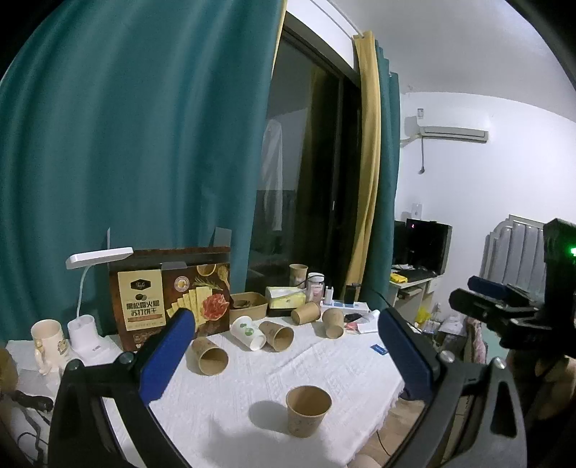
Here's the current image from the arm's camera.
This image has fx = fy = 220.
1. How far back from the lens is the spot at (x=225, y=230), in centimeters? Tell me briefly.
Estimated at 62.1 cm.
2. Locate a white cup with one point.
(x=248, y=333)
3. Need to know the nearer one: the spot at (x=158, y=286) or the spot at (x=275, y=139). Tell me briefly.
The spot at (x=158, y=286), it seems.
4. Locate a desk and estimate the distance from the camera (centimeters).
(x=345, y=364), 49.7 cm
